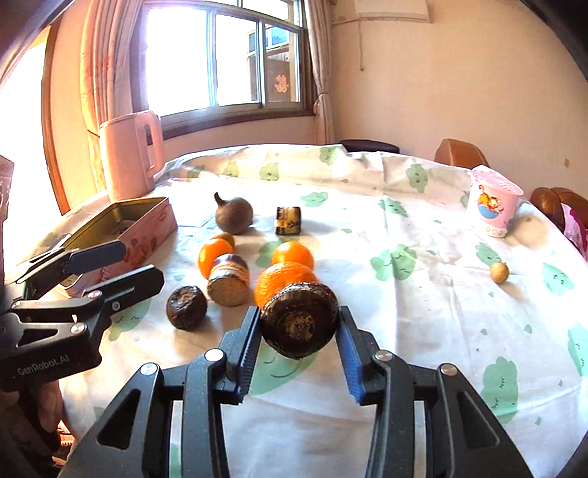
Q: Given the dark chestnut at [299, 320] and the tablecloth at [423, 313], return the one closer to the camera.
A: the dark chestnut
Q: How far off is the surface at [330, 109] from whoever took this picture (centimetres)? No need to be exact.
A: 204 centimetres
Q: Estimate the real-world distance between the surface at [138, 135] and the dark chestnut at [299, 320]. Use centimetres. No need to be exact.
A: 56 centimetres
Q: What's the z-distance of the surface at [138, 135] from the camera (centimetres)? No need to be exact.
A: 38 centimetres
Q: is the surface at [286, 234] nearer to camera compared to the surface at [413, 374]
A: no
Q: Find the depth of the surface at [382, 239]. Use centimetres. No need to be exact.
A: 25 centimetres
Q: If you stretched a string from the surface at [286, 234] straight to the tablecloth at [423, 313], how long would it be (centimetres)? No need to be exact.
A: 17 centimetres
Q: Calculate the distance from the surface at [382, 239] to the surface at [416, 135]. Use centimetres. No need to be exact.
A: 234 centimetres
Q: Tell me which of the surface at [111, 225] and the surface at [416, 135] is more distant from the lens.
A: the surface at [416, 135]
